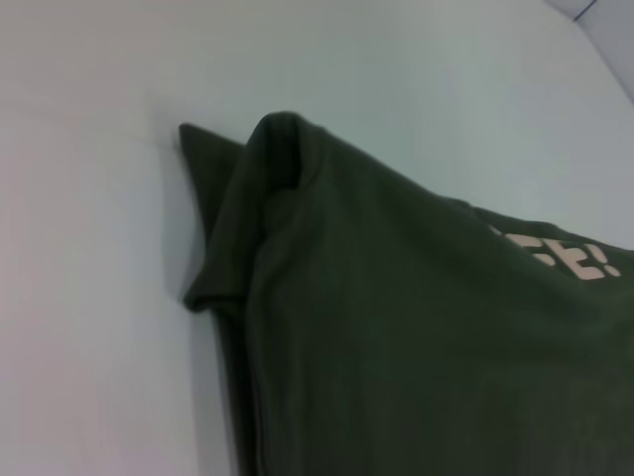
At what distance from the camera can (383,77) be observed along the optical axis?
53.0 cm

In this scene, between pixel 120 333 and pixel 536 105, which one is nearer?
pixel 120 333

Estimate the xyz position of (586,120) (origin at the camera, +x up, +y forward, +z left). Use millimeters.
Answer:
(157, 789, -358)

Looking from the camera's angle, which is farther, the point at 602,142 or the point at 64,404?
the point at 602,142

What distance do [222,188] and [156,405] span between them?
0.131m

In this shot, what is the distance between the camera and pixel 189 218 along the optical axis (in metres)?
0.310

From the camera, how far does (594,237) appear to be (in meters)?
0.590

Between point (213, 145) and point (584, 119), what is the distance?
0.611 meters

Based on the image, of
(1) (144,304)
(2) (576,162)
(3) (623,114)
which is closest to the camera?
(1) (144,304)

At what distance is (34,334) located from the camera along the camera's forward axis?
0.232 m

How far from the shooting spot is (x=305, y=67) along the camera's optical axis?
0.462m

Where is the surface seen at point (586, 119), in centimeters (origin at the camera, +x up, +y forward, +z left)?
(15.9, 79.2, -35.9)

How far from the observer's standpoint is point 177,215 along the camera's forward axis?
1.006ft

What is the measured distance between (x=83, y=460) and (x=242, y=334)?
0.090 metres

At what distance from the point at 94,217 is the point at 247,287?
0.078 m

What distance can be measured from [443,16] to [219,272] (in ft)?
1.744

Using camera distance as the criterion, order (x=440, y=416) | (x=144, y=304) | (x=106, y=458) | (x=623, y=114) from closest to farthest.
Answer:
(x=106, y=458), (x=144, y=304), (x=440, y=416), (x=623, y=114)

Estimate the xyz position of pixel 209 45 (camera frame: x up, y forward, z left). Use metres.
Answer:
(0.132, 0.408, 0.068)

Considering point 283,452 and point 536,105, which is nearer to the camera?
point 283,452

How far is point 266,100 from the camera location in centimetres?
40.9

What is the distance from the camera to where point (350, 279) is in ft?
1.116

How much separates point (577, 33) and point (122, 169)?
38.09 inches

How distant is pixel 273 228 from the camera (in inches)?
12.71
